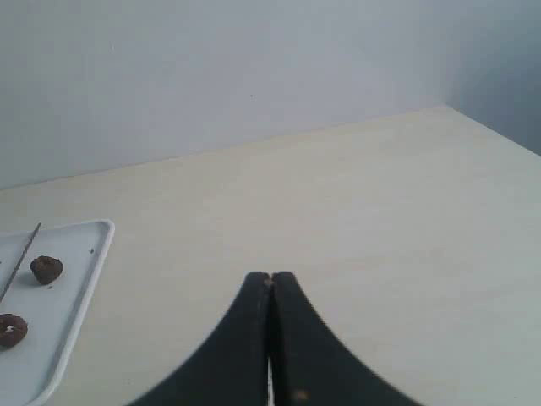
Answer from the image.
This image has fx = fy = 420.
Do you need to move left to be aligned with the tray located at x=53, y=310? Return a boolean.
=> True
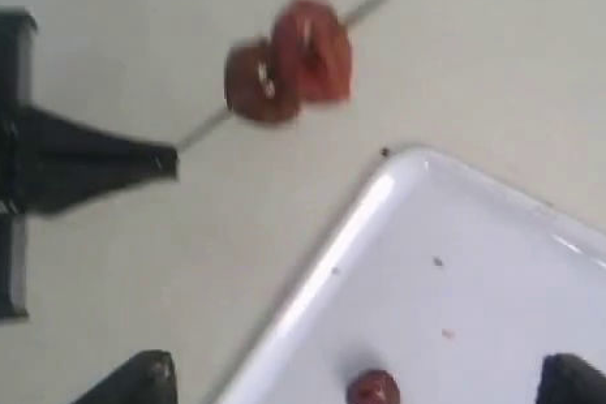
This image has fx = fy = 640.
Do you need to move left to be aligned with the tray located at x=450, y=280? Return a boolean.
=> False
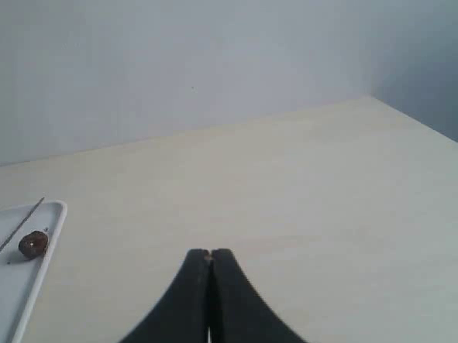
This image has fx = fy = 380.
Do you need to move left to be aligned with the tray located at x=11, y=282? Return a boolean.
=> True
